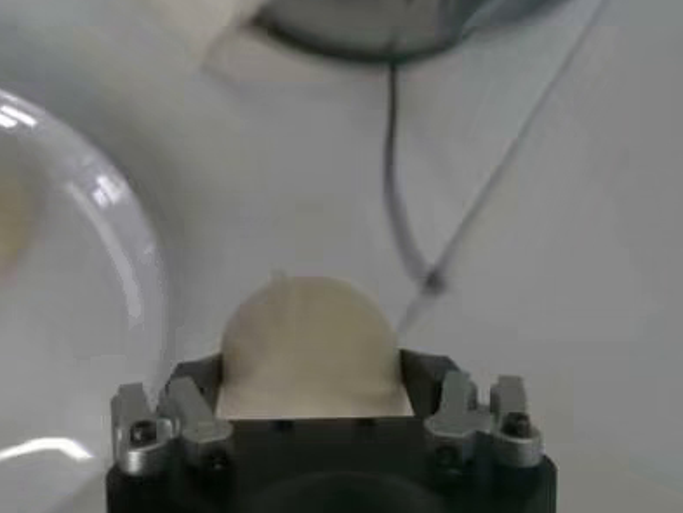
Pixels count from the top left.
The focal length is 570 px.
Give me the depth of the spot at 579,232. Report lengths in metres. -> From the lens, the spot at 579,232 is about 0.480 m away.
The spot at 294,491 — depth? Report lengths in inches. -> The spot at 294,491 appears at a camera distance of 5.4 in.
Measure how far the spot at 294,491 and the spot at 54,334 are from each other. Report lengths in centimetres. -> The Euclidean distance from the spot at 294,491 to the spot at 54,334 measures 31.0 cm.
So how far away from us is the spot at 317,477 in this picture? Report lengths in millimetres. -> The depth of the spot at 317,477 is 143 mm.
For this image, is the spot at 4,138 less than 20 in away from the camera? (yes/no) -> Yes
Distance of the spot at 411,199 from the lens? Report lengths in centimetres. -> In this image, the depth of the spot at 411,199 is roughly 50.4 cm.
